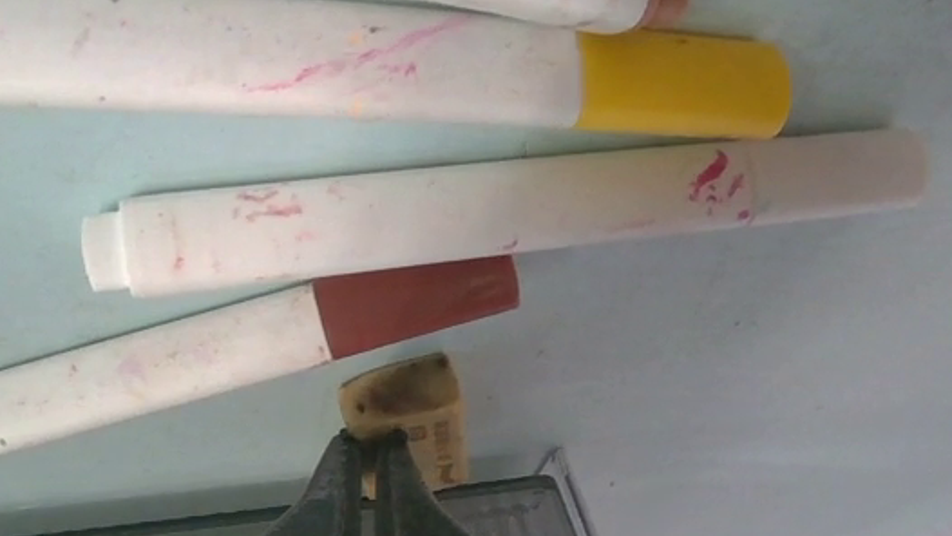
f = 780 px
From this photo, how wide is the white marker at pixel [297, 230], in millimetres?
Roughly 12 millimetres.
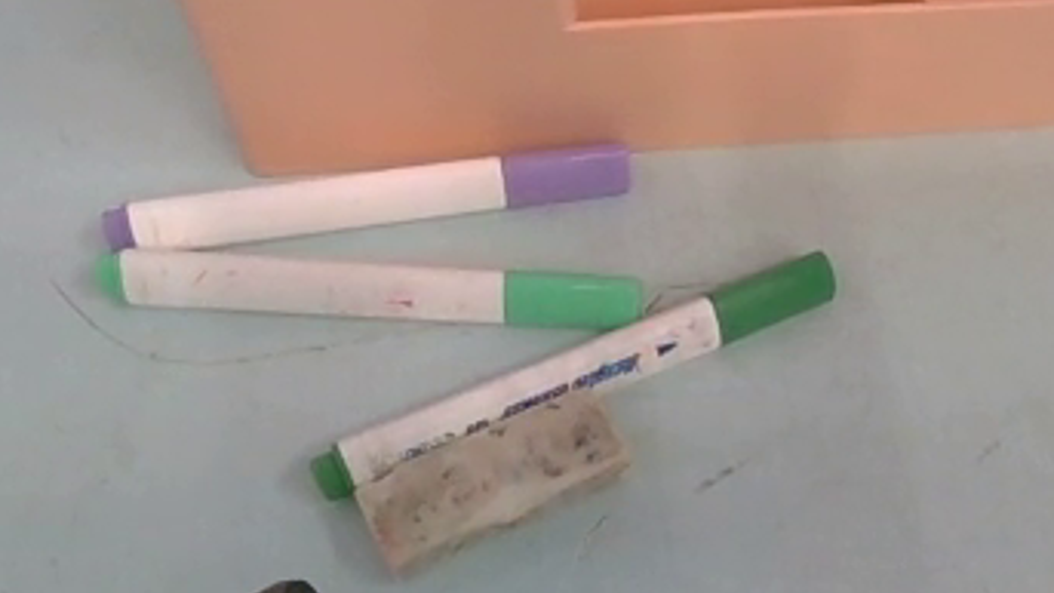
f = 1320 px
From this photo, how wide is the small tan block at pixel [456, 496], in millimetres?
Roughly 21 millimetres.
